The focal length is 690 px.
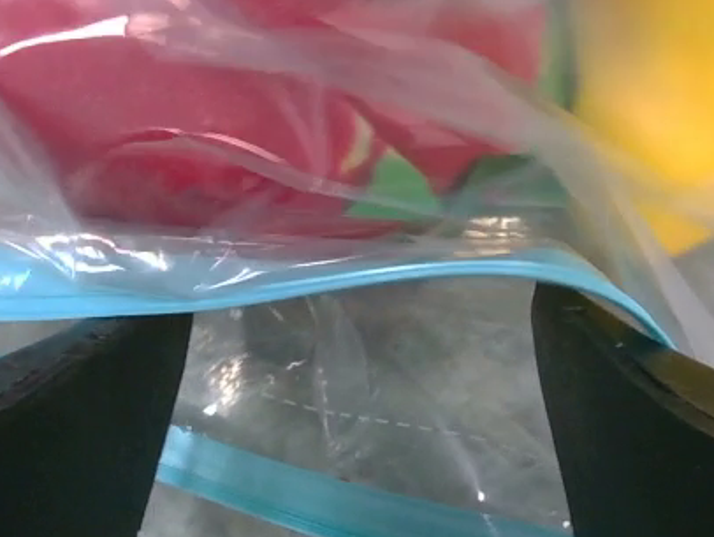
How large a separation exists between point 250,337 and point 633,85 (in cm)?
12.0

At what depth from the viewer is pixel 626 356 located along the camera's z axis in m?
0.099

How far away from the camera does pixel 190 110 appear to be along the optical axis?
151mm

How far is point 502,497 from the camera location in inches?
6.96

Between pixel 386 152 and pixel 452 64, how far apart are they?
33 mm

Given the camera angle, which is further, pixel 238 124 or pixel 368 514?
pixel 368 514

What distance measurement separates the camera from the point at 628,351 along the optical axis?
0.331ft

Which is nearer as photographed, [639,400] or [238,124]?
[639,400]

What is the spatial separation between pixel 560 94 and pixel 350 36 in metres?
0.056

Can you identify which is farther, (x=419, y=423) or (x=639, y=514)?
(x=419, y=423)

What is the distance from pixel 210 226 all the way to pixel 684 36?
0.430ft

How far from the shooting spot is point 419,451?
180 mm

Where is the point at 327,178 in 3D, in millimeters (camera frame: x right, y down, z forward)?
(-6, -20, 155)

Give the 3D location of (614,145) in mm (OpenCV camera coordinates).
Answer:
(66, -31, 173)

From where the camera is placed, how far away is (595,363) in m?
0.108

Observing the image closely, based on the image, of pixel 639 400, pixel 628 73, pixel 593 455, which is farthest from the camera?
pixel 628 73

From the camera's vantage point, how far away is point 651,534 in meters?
0.087

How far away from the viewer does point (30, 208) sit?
18.5cm

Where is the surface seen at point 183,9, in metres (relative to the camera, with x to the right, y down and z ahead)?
(-0.041, -0.061, 0.161)

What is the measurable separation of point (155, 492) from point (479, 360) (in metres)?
0.090

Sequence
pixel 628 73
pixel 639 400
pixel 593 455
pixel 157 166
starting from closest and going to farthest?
pixel 639 400 → pixel 593 455 → pixel 157 166 → pixel 628 73

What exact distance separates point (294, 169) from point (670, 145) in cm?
9.7

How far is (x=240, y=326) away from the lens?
187 millimetres
